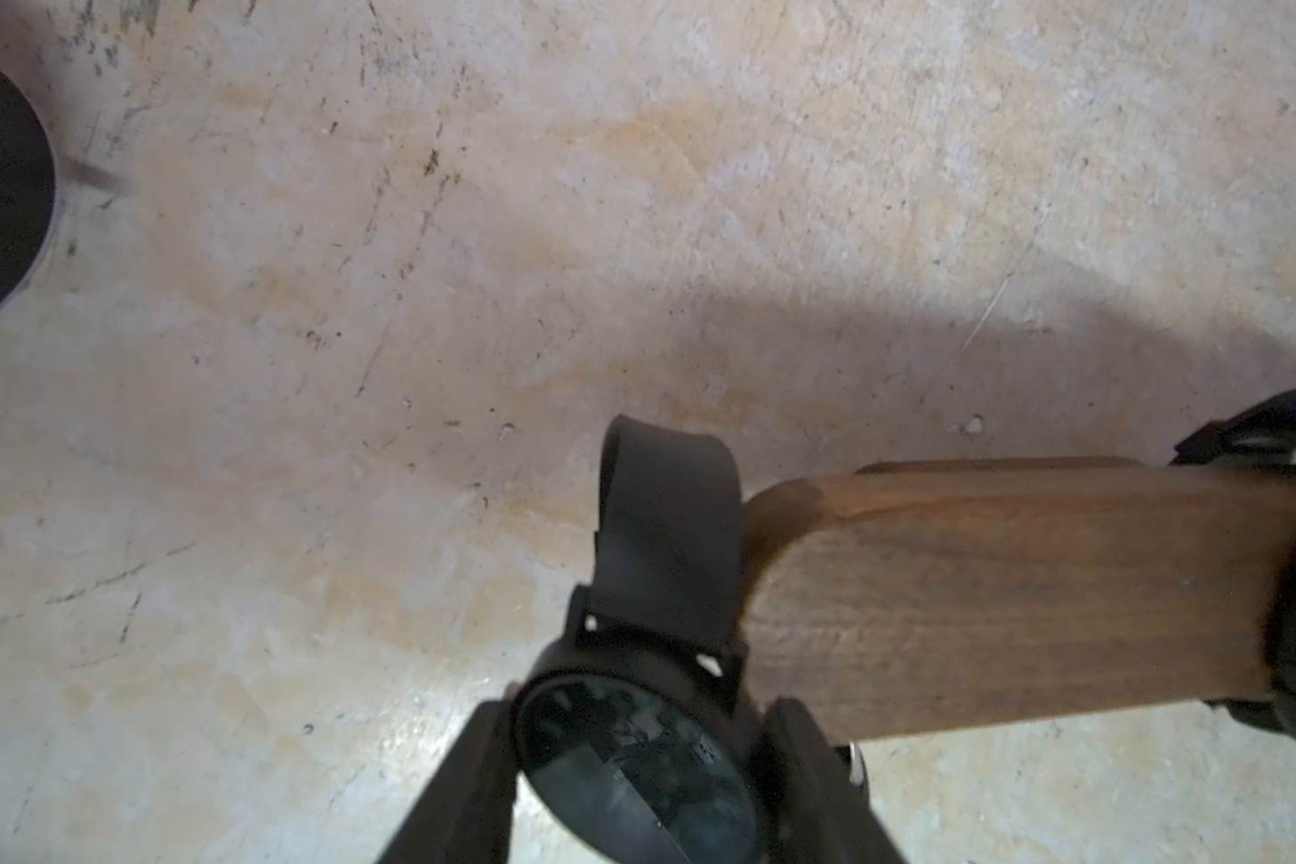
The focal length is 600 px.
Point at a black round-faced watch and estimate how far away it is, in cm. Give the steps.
Position in the image: (636, 719)
Edge pixels: (535, 662), (746, 649)
Span in the image = sqrt((746 - 535)**2 + (662 - 649)**2) = 211 px
Real span ~ 3.1 cm
Depth = focal length * real span / span in the image = 600 * 3.1 / 211 = 8.8 cm
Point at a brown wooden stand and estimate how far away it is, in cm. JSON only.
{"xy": [961, 593], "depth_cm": 12.1}
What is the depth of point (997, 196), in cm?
23.1
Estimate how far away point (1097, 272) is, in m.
0.236
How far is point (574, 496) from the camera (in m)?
0.193
